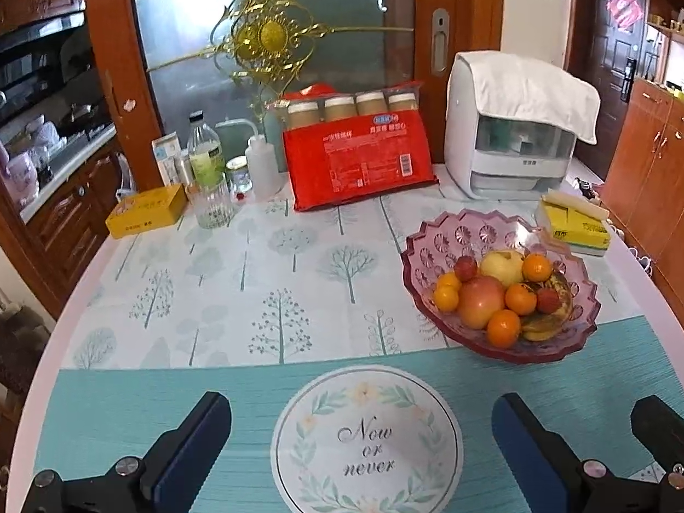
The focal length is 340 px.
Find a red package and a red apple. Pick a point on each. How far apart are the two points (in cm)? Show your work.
Red package: at (351, 158), depth ≈ 57.1 cm
Red apple: at (482, 296), depth ≈ 38.7 cm
Gap in the image plane ≈ 30.1 cm
Depth gap = 57.1 − 38.7 = 18.4 cm
Total distance = √(gap in the image plane² + depth gap²) = √(30.1² + 18.4²) = 35.3 cm
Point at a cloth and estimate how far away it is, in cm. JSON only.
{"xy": [512, 86], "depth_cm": 44.4}
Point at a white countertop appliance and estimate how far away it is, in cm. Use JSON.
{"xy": [518, 113], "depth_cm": 46.1}
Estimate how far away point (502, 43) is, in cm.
51.9
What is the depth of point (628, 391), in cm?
34.3
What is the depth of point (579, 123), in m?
0.469
